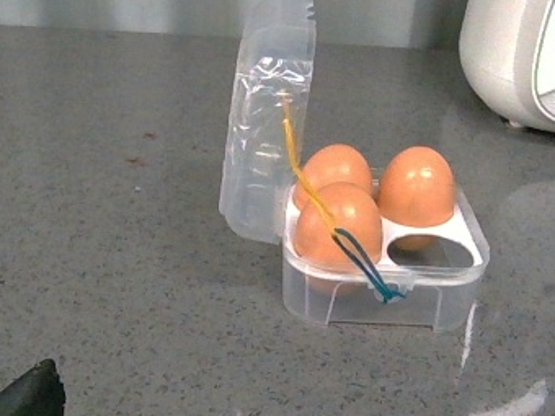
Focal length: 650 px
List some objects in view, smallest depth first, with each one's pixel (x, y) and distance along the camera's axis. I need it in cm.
1. yellow and blue string: [350, 245], 29.9 cm
2. brown egg: [353, 209], 30.2 cm
3. clear plastic egg carton: [438, 286], 30.5 cm
4. brown egg: [417, 190], 33.4 cm
5. brown egg: [337, 162], 34.0 cm

